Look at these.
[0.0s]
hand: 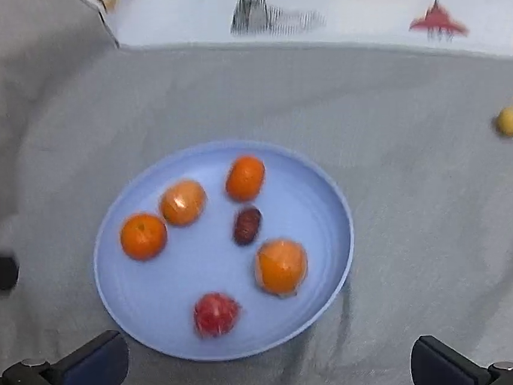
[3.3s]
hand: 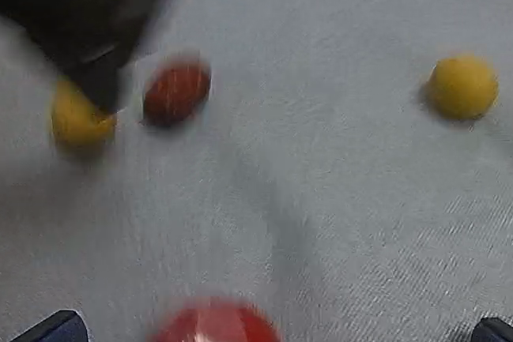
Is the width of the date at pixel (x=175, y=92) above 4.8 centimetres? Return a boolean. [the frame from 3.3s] false
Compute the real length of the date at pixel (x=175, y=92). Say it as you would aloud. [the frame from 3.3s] three centimetres
